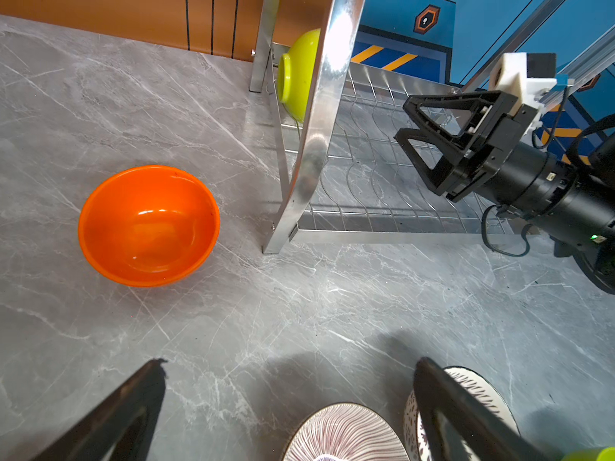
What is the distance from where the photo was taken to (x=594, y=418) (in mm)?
362

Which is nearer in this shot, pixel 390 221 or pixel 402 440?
pixel 402 440

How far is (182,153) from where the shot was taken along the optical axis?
319 millimetres

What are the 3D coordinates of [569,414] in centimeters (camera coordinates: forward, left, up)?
(35.3, -33.0, -21.8)

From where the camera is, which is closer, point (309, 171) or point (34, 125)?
point (309, 171)

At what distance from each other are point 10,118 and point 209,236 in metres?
0.27

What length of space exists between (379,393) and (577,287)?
42.8 centimetres

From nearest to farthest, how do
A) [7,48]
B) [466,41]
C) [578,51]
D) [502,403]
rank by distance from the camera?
[502,403] < [7,48] < [466,41] < [578,51]

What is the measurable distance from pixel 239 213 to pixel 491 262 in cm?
39.1

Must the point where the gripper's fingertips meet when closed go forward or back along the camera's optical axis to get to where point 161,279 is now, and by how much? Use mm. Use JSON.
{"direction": "forward", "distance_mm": 109}

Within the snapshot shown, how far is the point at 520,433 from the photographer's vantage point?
1.040 feet

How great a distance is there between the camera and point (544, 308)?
41.9 cm

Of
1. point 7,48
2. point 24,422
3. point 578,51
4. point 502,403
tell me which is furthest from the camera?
point 578,51

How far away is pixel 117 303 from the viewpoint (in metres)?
0.23

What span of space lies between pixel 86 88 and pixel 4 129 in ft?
0.32

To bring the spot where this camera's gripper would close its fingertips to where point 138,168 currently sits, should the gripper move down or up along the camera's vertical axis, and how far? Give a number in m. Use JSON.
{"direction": "up", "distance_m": 0.102}

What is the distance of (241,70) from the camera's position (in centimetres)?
42.1

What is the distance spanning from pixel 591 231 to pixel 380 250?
19.2 centimetres

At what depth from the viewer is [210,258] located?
0.28 m

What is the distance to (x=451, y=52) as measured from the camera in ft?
1.81

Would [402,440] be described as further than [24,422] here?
Yes

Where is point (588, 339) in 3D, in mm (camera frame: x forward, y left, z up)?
(423, -424, -154)

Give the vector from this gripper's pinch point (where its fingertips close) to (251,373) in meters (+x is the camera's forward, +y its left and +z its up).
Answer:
(0.151, 0.048, -0.080)

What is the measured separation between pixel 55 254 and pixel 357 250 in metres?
0.33

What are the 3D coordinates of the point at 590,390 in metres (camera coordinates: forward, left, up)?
(0.381, -0.383, -0.203)

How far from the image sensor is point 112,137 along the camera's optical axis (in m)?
0.30

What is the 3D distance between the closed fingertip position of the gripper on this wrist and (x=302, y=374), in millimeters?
188
